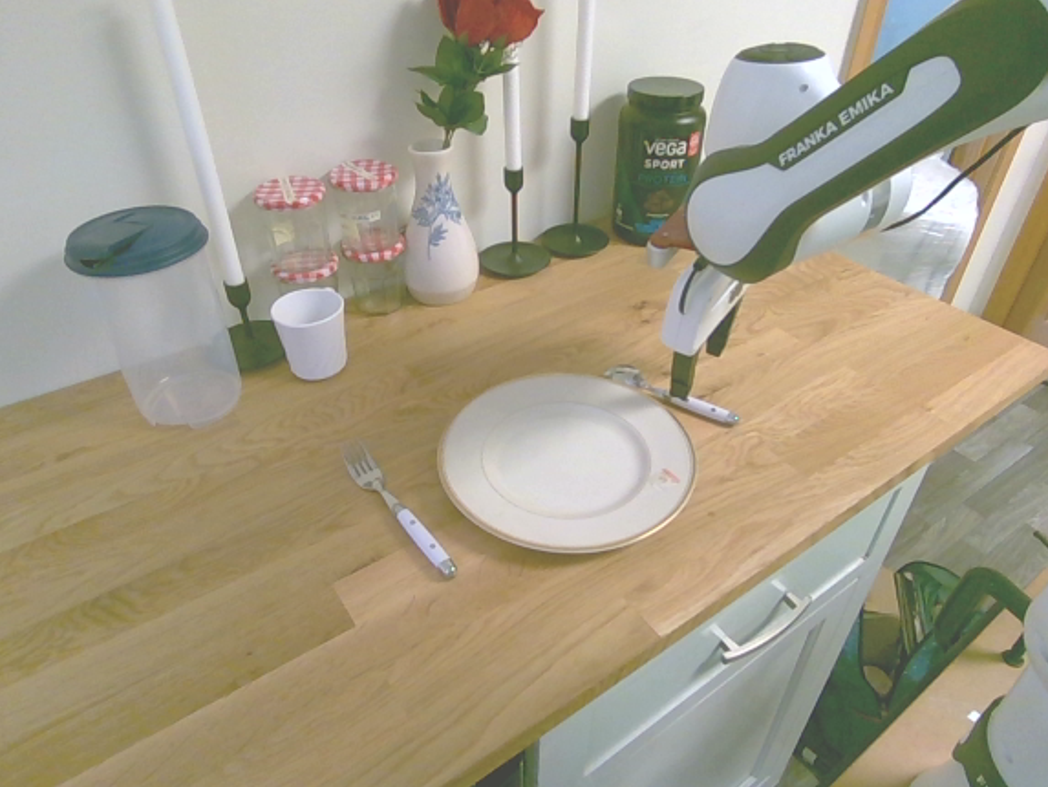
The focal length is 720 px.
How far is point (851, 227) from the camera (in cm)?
52.2
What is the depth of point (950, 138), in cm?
38.8
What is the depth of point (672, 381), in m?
0.77
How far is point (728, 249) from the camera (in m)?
0.51
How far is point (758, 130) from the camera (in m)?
0.57
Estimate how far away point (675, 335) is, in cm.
66.3
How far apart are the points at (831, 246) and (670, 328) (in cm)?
16.9
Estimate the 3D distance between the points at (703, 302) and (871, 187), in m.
0.21
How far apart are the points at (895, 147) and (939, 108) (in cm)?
2.9
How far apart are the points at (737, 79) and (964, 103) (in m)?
0.22
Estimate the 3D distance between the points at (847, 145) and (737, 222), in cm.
8.8
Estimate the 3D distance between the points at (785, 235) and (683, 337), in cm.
18.9
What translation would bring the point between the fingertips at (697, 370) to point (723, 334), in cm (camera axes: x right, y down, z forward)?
2.9, -4.1, 0.1
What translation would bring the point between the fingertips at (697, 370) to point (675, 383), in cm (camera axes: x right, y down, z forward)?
-3.4, 1.4, -3.7
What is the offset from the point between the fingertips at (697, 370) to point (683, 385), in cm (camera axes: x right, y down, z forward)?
-2.7, 1.6, -4.2
